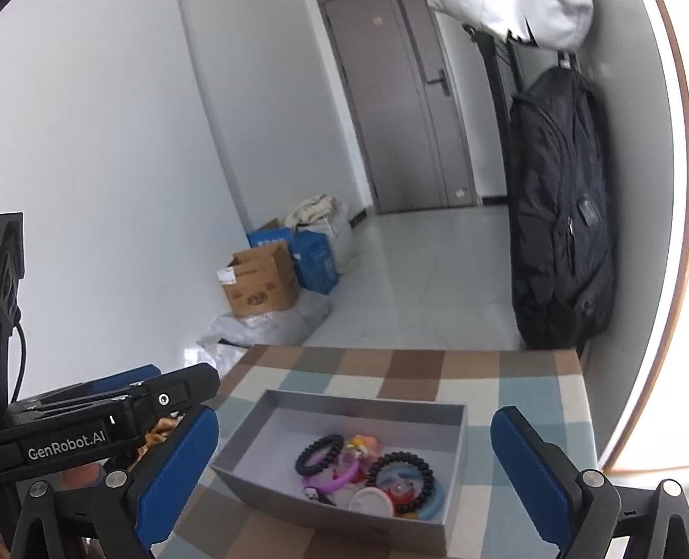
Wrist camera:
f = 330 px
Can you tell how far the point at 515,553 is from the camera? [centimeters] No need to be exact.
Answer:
About 14 centimeters.
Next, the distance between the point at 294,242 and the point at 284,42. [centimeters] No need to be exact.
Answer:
About 148 centimeters.
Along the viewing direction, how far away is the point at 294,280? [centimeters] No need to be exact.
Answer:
About 132 centimeters.
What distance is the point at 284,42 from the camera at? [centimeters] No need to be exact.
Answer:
About 173 centimeters.
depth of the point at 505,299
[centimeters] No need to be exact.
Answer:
About 115 centimeters.
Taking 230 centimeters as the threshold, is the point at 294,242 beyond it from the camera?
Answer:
No.
